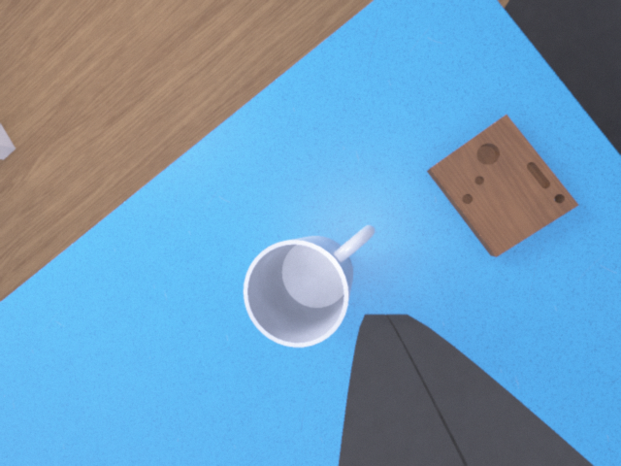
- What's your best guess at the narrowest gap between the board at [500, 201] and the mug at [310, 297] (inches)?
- About 3 inches.
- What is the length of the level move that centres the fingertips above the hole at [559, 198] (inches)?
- About 7 inches.
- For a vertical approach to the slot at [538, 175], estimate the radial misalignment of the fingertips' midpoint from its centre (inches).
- About 7 inches.
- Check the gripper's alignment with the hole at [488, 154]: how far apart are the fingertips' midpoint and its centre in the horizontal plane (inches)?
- About 6 inches.
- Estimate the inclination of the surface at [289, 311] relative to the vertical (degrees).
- About 0 deg.
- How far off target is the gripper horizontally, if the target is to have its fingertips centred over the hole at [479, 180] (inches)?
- About 5 inches.
